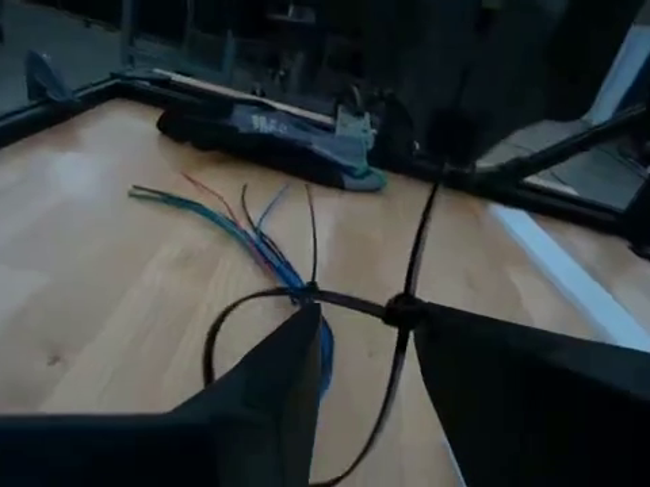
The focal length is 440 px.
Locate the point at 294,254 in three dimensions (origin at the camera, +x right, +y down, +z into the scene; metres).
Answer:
(-0.025, 0.009, 0.357)

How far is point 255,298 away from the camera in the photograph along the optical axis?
0.298 meters

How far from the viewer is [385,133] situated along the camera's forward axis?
1.945 feet

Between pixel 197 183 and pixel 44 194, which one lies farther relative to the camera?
pixel 197 183

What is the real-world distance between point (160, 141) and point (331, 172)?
0.188 m

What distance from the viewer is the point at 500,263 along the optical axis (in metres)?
0.439

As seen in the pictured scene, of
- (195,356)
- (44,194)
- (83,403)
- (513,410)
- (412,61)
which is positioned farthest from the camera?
(44,194)

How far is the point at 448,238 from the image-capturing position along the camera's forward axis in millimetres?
458

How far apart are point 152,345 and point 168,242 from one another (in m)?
0.103

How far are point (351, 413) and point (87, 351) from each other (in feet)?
0.468

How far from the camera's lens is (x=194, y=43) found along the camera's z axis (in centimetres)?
323.3

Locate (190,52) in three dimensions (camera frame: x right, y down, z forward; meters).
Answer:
(-0.993, -1.413, 3.248)

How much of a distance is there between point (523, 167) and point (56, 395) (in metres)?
0.575

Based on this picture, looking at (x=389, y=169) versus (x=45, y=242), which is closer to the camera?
(x=45, y=242)

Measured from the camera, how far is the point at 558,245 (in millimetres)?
523

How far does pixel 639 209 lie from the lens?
593mm

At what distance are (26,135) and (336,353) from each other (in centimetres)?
35.3

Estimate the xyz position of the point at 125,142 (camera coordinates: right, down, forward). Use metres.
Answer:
(-0.204, -0.103, 0.452)

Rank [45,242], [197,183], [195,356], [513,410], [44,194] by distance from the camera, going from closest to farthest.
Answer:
[513,410]
[195,356]
[45,242]
[44,194]
[197,183]

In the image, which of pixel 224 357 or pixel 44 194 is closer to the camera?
pixel 224 357

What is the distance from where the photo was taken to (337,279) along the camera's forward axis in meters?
0.343

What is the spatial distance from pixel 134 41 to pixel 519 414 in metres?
3.100

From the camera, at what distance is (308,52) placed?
174 millimetres
